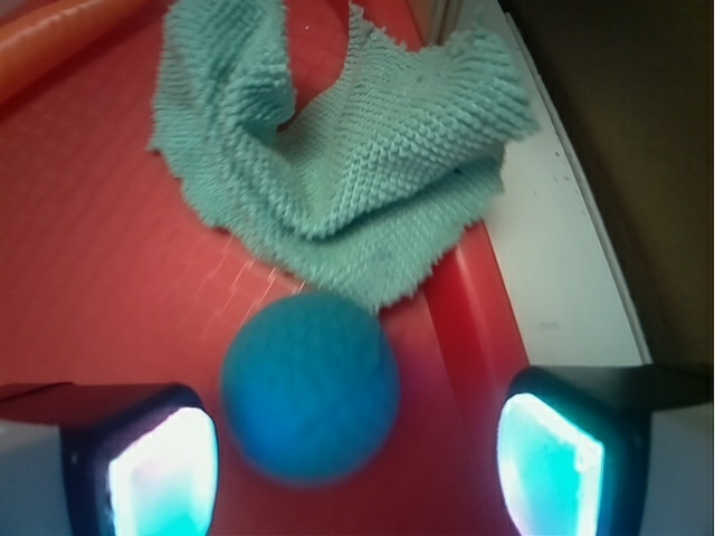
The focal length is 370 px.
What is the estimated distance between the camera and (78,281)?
4.39 inches

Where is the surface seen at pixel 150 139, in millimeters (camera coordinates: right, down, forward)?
(-60, -43, 114)

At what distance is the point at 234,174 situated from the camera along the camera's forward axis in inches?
3.40

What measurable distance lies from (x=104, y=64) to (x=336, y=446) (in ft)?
0.474

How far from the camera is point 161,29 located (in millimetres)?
122

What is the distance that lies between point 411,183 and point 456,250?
21mm

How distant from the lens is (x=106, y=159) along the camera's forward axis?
0.382 feet

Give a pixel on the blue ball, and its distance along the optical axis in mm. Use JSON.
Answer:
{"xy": [310, 386], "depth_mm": 70}

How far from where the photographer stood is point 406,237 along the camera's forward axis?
92 mm

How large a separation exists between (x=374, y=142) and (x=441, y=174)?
0.065 ft

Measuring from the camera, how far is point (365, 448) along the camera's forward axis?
0.240 ft

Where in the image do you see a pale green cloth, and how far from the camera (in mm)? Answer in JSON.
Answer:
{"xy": [336, 146], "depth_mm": 93}

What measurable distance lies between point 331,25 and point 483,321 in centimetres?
10.7

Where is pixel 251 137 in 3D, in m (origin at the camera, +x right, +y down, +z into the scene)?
(-0.020, -0.031, 0.083)

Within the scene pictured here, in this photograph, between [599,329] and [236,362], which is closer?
[236,362]

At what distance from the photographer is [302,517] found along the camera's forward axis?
9.9cm

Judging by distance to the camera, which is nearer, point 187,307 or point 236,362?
point 236,362

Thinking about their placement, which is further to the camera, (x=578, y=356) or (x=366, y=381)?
(x=578, y=356)

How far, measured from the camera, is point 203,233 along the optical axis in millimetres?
111
